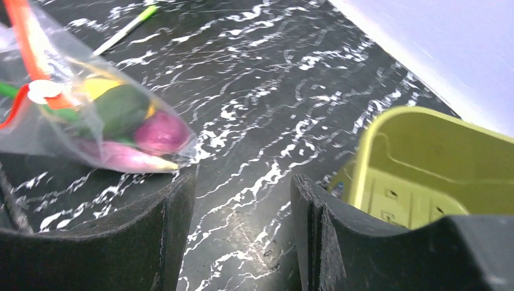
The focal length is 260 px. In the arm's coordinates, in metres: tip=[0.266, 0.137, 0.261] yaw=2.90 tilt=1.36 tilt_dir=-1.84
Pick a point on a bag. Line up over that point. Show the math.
Bag: at (63, 77)
Where the gripper would land: (225, 241)
Gap right in the image ≈ -0.129 m
Gap up in the image ≈ 0.082 m
Image right, in the arm's axes = (cos(yaw), sin(yaw)) = (cos(2.90), sin(2.90)) = (-0.971, 0.239)
Image up, in the arm's axes = (-sin(yaw), cos(yaw)) = (-0.239, -0.971)
Move = gap right * image right + gap up * image up = -0.129 * (-0.971, 0.239) + 0.082 * (-0.239, -0.971) = (0.106, -0.110) m
New position = tip + move = (0.266, 0.137) + (0.106, -0.110) = (0.372, 0.027) m
Distance to move = sqrt(0.106^2 + (-0.110)^2) = 0.153 m
Already lined up (within 0.02 m)? 0.153 >= 0.02, so no
